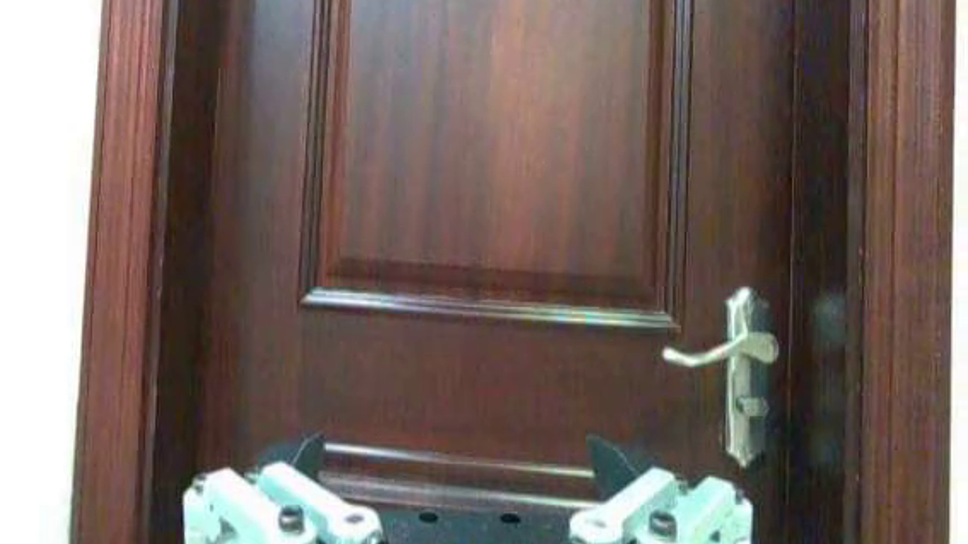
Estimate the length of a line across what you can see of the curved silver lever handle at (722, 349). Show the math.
Actual size ≈ 11.8 cm
Edge pixels: (662, 353), (777, 347)
Apparent size = sqrt((777 - 662)^2 + (353 - 347)^2) = 115 px
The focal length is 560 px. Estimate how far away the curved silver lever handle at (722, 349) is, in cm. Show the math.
Distance from the camera = focal length * actual size / apparent size = 560 * 11.8 / 115 = 57.5 cm
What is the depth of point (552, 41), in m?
0.67
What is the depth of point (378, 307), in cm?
67.0
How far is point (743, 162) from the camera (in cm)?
63.8
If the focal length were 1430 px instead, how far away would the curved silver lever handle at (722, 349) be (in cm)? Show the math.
Distance from the camera = focal length * actual size / apparent size = 1430 * 11.8 / 115 = 146.7 cm
